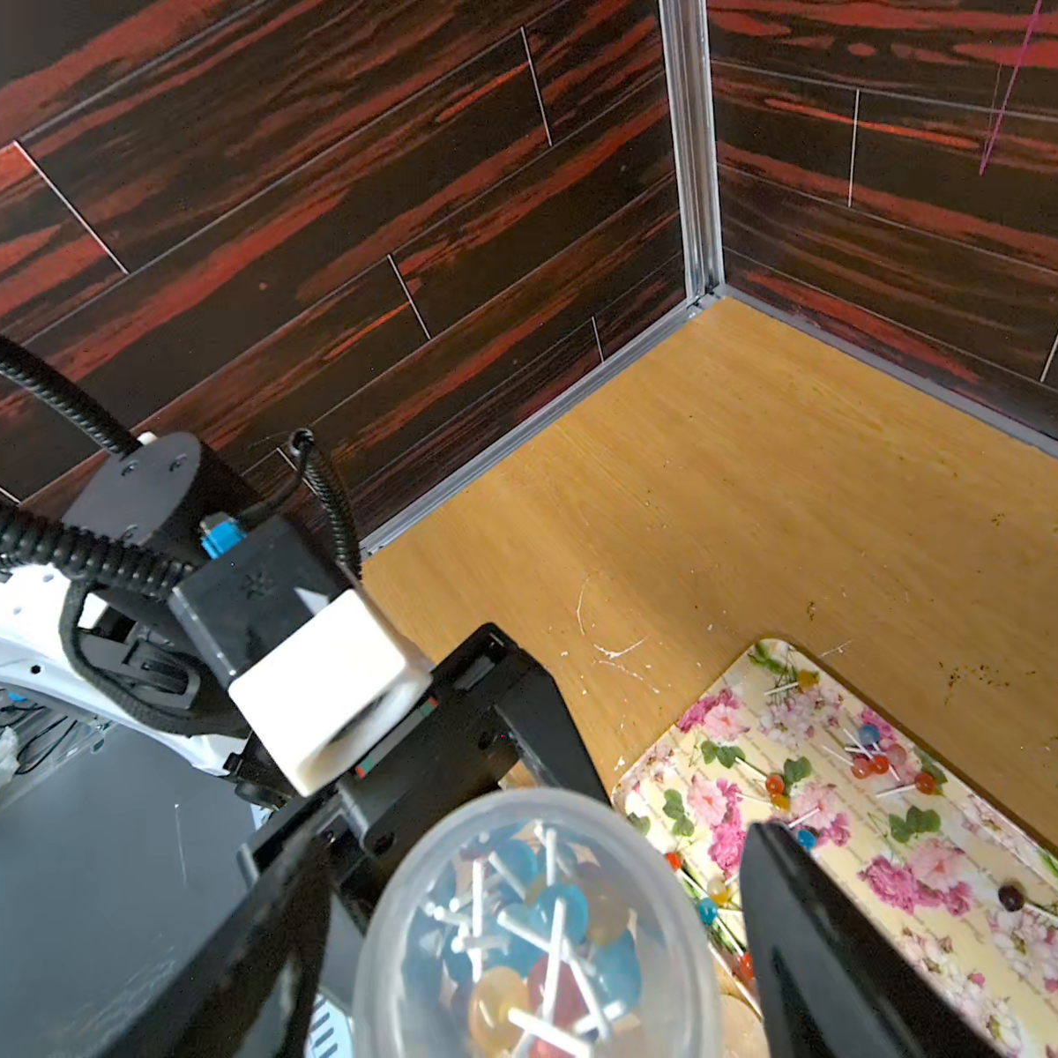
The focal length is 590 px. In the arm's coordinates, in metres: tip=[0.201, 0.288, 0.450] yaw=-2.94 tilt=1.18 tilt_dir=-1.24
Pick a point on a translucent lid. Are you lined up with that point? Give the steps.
Translucent lid: pixel (628, 972)
Spot straight below the gripper: (711, 1016)
Gap right in the picture: about 0.013 m (measured in the arm's xy plane; from this camera angle, the point appears left of the landing spot)
Gap up in the picture: about -0.013 m (measured in the arm's xy plane; from this camera angle, the point appears above the landing spot)
Picture right, in the arm's axes = (cos(yaw), sin(yaw)) = (cos(-2.94), sin(-2.94)) = (-0.980, -0.200)
Picture up, in the arm's axes = (-sin(yaw), cos(yaw)) = (0.200, -0.980)
Move = gap right * picture right + gap up * picture up = 0.013 * (-0.980, -0.200) + (-0.013) * (0.200, -0.980) = (-0.015, 0.010) m
Target = tip + move = (0.201, 0.288) + (-0.015, 0.010) = (0.186, 0.298) m
Length of the move = sqrt((-0.015)^2 + 0.010^2) = 0.018 m
Lined up (within 0.02 m)? 0.018 < 0.02, so yes
